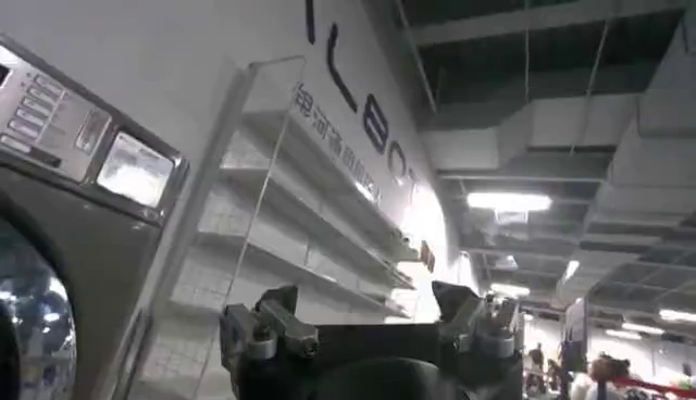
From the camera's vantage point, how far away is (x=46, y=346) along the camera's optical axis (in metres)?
0.436

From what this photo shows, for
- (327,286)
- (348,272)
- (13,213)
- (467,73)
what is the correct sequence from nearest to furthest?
1. (13,213)
2. (327,286)
3. (348,272)
4. (467,73)

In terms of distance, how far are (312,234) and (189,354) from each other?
1.271 meters

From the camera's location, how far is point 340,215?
2.993m

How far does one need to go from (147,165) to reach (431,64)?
495.0 centimetres

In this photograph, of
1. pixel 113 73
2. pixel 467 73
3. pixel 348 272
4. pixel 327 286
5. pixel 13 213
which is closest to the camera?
pixel 13 213

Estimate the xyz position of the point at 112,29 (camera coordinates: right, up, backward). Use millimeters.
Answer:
(-893, 660, -1327)

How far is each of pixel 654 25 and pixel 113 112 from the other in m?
5.021

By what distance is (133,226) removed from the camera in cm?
52.5

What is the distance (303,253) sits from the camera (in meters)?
2.541

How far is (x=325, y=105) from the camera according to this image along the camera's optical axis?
2769 millimetres

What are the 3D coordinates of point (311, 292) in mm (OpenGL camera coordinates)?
(-285, -600, -2526)

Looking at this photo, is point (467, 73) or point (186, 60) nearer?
point (186, 60)

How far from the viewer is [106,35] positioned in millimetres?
1309

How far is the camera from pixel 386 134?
3925mm

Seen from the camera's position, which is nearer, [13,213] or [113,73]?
[13,213]

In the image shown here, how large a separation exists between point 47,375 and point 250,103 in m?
1.571

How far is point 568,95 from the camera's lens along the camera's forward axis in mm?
4441

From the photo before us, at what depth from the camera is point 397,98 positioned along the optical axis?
4.164 meters

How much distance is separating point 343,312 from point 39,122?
2.786 meters

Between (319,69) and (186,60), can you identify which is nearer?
(186,60)

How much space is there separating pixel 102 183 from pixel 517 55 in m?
5.077

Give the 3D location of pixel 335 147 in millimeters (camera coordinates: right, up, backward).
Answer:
(-136, 486, -2936)
